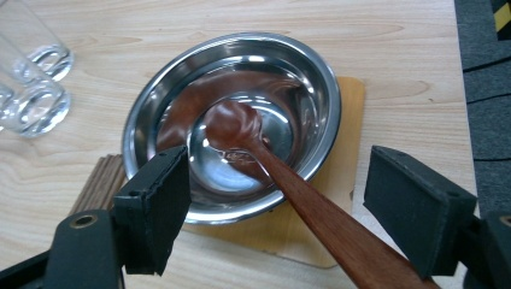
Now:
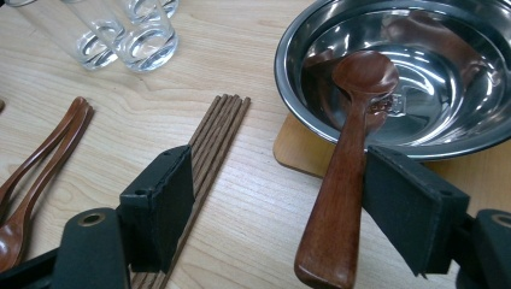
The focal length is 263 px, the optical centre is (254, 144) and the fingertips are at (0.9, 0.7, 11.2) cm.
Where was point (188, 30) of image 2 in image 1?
[81, 88]
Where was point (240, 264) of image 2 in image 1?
out of view
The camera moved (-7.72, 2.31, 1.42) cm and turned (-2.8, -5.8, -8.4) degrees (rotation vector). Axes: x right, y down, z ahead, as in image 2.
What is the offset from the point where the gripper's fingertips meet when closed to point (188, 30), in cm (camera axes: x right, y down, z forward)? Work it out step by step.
Match in image 1: (81, 88)
Lens distortion: small
Without the rotation = (81, 88) rotated by (2.8, 5.8, 8.4) degrees = (125, 56)
Disparity in x = 125 − 188 = -63 px
Pixels from centre = 125 − 254 = -129 px
Depth = (focal length × move right − pixels from centre × move ahead) ÷ disparity = (263 × (-7.72) − (-129) × 1.42) ÷ (-63) = (-2030.36 − (-183.18)) ÷ (-63) = -1847.18 ÷ (-63) = 29.3 cm
Right of the camera = (x − centre x) × depth ÷ focal length = (188 − 254) × 29.3 ÷ 263 = -7.4 cm
Down from the camera = (y − centre y) × depth ÷ focal length = (30 − 144) × 29.3 ÷ 263 = -12.7 cm
Offset = (right, down, depth) − fingertips = (-7.4, -12.7, 29.3) − (0.9, 0.7, 11.2) = (-8.3, -13.4, 18.1) cm
Between the fingers? no
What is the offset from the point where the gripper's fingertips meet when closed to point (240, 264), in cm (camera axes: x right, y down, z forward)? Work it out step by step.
Match in image 1: out of view, so can't triangulate
Depth by eye ≈ 15.8 cm
Right of the camera = (x − centre x) × depth ÷ focal length = (240 − 254) × 15.8 ÷ 263 = -0.8 cm
Down from the camera = (y − centre y) × depth ÷ focal length = (264 − 144) × 15.8 ÷ 263 = 7.2 cm
Offset = (right, down, depth) − fingertips = (-0.8, 7.2, 15.8) − (0.9, 0.7, 11.2) = (-1.7, 6.5, 4.6) cm
Between the fingers? no
